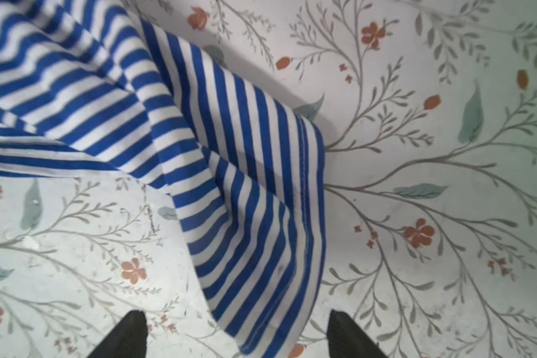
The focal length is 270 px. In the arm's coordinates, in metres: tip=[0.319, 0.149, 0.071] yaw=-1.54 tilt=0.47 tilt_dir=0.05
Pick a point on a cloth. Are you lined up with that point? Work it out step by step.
Cloth: at (11, 74)
Going straight down, the gripper lands at: (239, 283)
Gap right in the image ≈ -0.099 m
Gap up in the image ≈ 0.092 m
Image right, in the arm's axes = (cos(yaw), sin(yaw)) = (cos(-1.54), sin(-1.54)) = (0.031, -1.000)
Image up, in the arm's axes = (-sin(yaw), cos(yaw)) = (1.000, 0.031)
Move = gap right * image right + gap up * image up = -0.099 * (0.031, -1.000) + 0.092 * (1.000, 0.031) = (0.089, 0.102) m
Goal = tip + move = (0.319, 0.149) + (0.089, 0.102) = (0.408, 0.251) m
Length of the move = sqrt(0.089^2 + 0.102^2) = 0.135 m
Lined up (within 0.02 m)? 0.135 >= 0.02, so no
